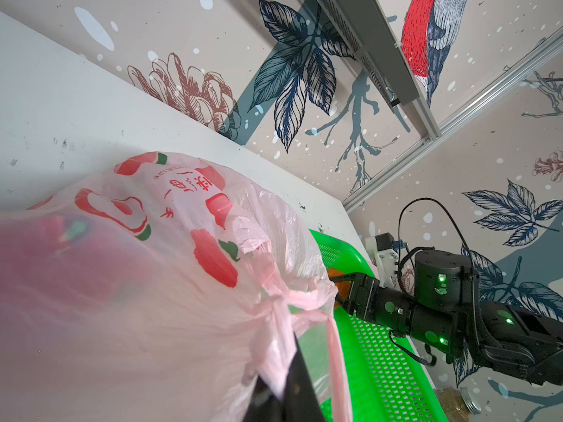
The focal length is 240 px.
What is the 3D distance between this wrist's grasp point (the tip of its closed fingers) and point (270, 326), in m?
0.010

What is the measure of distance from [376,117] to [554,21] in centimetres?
51.8

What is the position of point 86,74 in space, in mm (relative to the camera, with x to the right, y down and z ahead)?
(-333, -217, 398)

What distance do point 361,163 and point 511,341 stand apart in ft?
2.268

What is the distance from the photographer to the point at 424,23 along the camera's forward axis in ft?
1.891

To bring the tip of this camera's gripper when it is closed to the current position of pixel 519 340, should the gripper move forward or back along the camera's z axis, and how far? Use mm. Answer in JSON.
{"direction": "forward", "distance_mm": 190}

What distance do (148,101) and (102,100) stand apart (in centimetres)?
9.6

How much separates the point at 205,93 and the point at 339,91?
1.176 ft

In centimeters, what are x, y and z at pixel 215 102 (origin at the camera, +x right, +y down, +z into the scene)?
(-16.0, -24.5, 57.0)

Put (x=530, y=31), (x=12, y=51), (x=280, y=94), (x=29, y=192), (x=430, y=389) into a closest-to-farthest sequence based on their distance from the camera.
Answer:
(x=29, y=192) < (x=12, y=51) < (x=430, y=389) < (x=280, y=94) < (x=530, y=31)

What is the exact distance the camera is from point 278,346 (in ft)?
0.269

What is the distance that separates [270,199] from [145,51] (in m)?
0.398

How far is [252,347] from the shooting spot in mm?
82

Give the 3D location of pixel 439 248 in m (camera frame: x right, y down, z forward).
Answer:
(0.520, 0.116, 0.785)

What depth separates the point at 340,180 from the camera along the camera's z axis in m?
0.941

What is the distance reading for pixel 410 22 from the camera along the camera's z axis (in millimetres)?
566

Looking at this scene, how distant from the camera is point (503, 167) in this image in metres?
0.712

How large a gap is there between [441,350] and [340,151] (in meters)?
0.623

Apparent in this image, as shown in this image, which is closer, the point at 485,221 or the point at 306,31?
the point at 306,31

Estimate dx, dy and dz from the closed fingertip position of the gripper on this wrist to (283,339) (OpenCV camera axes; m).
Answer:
(0.002, -0.006, -0.009)

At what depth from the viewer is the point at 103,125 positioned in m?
0.367

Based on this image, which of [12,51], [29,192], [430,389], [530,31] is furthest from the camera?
[530,31]

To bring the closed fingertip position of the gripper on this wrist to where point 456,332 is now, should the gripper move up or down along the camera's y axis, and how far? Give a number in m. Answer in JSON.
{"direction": "down", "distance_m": 0.100}

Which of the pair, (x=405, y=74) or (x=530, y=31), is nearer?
(x=405, y=74)

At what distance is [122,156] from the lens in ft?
1.182

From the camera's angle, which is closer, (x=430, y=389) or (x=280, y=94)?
(x=430, y=389)

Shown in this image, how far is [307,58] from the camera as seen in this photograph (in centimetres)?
56.2
